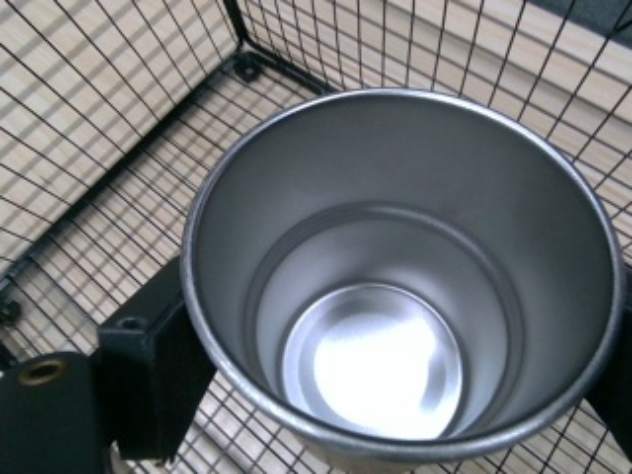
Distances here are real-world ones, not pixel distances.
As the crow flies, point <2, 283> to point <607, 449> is 285 millimeters.
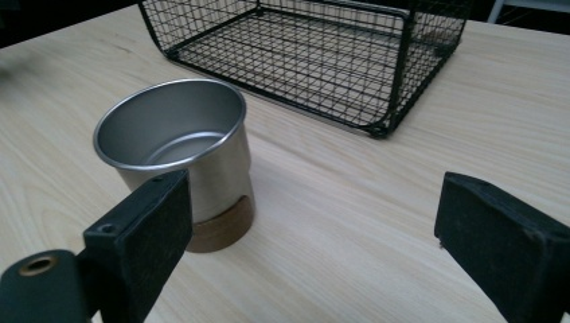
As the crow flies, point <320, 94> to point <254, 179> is 128 millimeters.
